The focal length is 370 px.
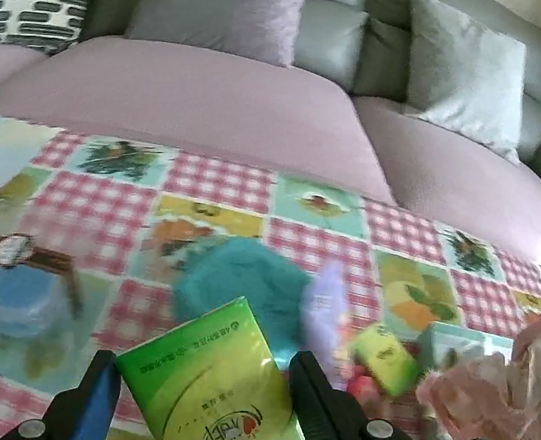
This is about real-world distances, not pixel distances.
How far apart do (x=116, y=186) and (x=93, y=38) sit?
2.240 feet

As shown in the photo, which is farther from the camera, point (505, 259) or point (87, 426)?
point (505, 259)

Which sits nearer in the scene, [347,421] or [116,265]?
[347,421]

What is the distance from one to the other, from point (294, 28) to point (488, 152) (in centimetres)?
58.3

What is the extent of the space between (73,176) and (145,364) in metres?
0.34

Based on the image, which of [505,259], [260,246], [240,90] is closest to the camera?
[260,246]

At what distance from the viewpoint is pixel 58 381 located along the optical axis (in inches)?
8.22

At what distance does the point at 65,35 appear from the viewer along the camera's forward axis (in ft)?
2.51

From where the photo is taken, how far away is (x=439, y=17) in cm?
82.2

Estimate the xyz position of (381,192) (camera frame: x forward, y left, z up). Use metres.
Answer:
(0.568, -0.179, 0.046)

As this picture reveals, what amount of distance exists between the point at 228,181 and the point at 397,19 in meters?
0.86

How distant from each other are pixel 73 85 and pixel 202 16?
0.37 m

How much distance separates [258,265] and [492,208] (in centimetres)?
60.5

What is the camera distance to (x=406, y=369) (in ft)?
0.91

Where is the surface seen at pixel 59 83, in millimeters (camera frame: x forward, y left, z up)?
(554, 366, 262)

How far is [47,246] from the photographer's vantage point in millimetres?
288

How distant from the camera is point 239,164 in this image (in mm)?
464

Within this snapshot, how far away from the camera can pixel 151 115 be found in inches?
20.53

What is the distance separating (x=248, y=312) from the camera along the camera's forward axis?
4.51 inches

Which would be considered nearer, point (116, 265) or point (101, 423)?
point (101, 423)

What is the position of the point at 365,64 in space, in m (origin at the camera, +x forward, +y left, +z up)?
(0.959, -0.284, 0.441)

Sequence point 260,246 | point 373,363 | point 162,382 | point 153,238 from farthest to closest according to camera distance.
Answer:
point 153,238 → point 373,363 → point 260,246 → point 162,382

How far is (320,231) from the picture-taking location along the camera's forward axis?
411 millimetres
